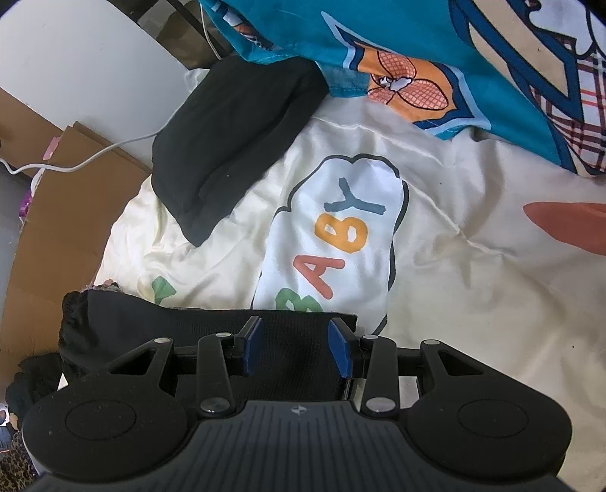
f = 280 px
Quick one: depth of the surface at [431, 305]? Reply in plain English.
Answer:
Estimated at 15.7 centimeters.
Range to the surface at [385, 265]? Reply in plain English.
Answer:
Its depth is about 19.0 centimeters.
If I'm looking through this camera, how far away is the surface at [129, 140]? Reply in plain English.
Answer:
Its depth is about 43.0 centimeters.
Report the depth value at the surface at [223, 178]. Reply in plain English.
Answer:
Maybe 28.2 centimeters.
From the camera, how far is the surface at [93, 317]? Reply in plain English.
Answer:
The surface at [93, 317] sits about 35.0 centimeters away.
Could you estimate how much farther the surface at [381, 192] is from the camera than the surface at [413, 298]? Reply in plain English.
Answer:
About 4.5 centimeters further away.
